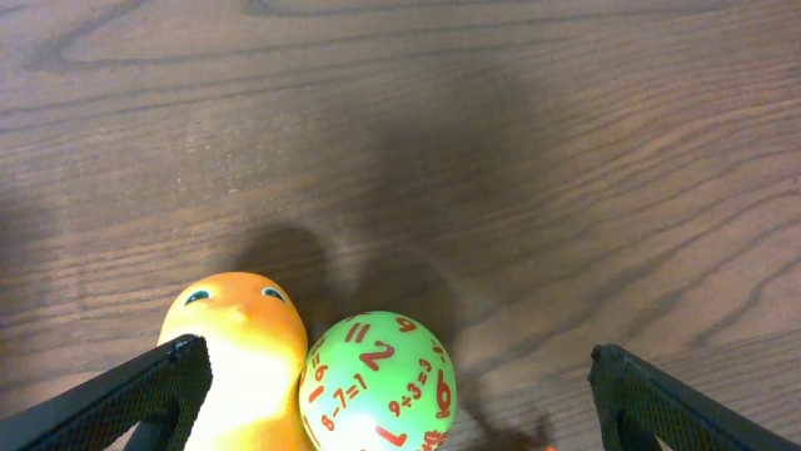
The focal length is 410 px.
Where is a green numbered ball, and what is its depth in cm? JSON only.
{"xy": [377, 376], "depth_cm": 14.7}
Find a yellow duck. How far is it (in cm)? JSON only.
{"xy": [234, 308], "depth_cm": 15.6}
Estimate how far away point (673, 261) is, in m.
0.22
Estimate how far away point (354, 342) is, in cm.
15.7
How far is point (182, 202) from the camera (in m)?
0.23
